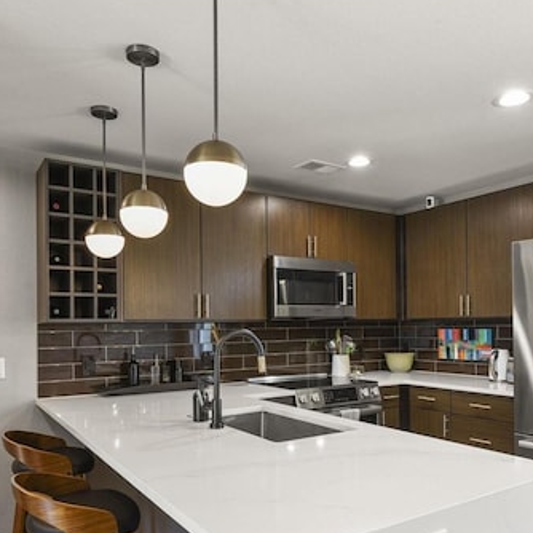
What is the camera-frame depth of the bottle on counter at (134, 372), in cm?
337.5
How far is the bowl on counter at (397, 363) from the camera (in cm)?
463.1
